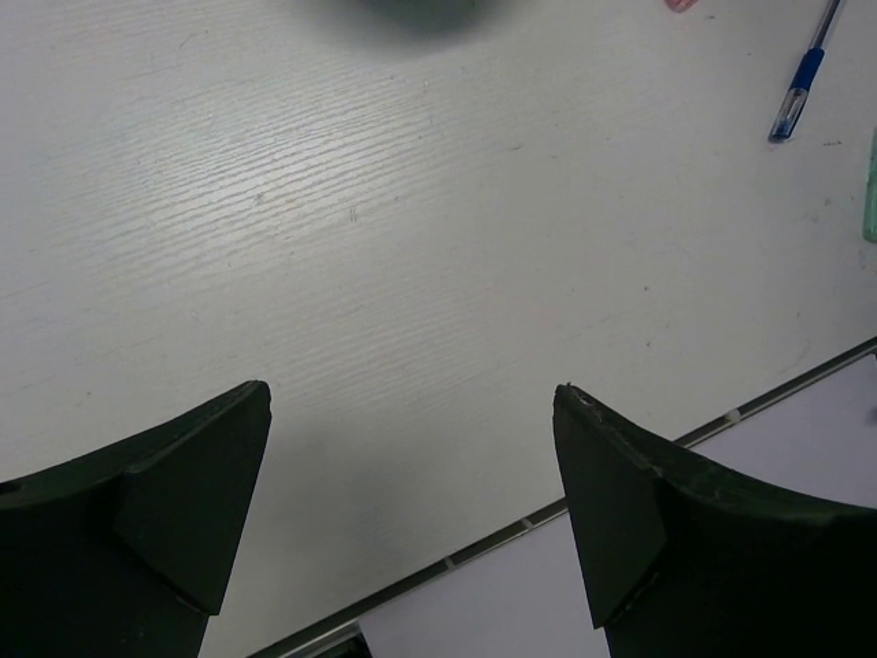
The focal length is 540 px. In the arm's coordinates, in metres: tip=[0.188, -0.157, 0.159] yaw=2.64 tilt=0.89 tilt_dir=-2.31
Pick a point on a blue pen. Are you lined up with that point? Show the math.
Blue pen: pixel (799, 89)
Spot straight below the gripper: (342, 357)
Error right in the picture ≈ 0.297 m
Error up in the picture ≈ 0.174 m
Picture right, in the arm's axes = (cos(yaw), sin(yaw)) = (cos(2.64), sin(2.64)) = (-0.877, 0.481)
Picture up, in the arm's axes = (-sin(yaw), cos(yaw)) = (-0.481, -0.877)
Move = error right × picture right + error up × picture up = 0.297 × (-0.877, 0.481) + 0.174 × (-0.481, -0.877) = (-0.344, -0.010) m
Goal = tip + move = (0.188, -0.157) + (-0.344, -0.010) = (-0.156, -0.167) m
Length of the move = √((-0.344)² + (-0.010)²) = 0.344 m
Lined up (within 0.02 m)? 0.344 ≥ 0.02, so no
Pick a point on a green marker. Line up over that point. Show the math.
Green marker: pixel (869, 232)
Spot straight below the gripper: (342, 357)
Error right in the picture ≈ 0.368 m
Error up in the picture ≈ 0.084 m
Picture right, in the arm's axes = (cos(yaw), sin(yaw)) = (cos(2.64), sin(2.64)) = (-0.877, 0.481)
Picture up, in the arm's axes = (-sin(yaw), cos(yaw)) = (-0.481, -0.877)
Move = error right × picture right + error up × picture up = 0.368 × (-0.877, 0.481) + 0.084 × (-0.481, -0.877) = (-0.363, 0.103) m
Goal = tip + move = (0.188, -0.157) + (-0.363, 0.103) = (-0.175, -0.054) m
Length of the move = √((-0.363)² + 0.103²) = 0.377 m
Lined up already (within 0.02 m)? 0.377 ≥ 0.02, so no
